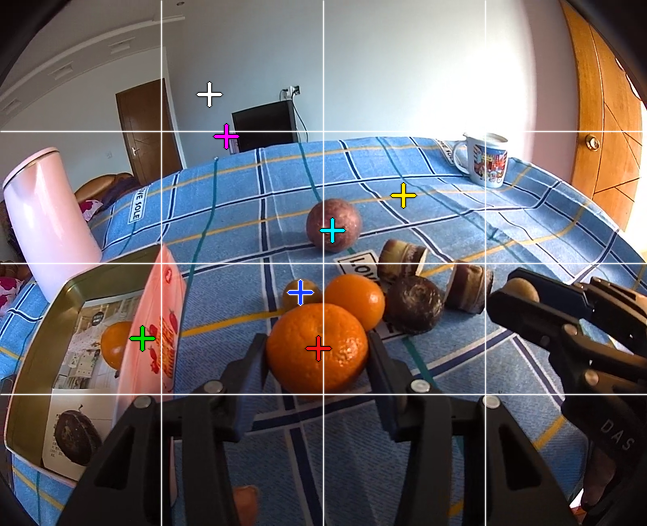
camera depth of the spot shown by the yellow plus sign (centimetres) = 32.1
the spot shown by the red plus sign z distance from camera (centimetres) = 9.5
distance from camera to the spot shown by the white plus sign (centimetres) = 207.5
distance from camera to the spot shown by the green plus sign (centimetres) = 11.1
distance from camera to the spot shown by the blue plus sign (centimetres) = 15.6
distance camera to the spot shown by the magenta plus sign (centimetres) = 228.4
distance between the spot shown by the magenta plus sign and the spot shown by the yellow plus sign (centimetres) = 267.2
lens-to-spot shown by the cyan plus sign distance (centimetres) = 19.9
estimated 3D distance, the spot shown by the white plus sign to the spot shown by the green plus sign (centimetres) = 311.2
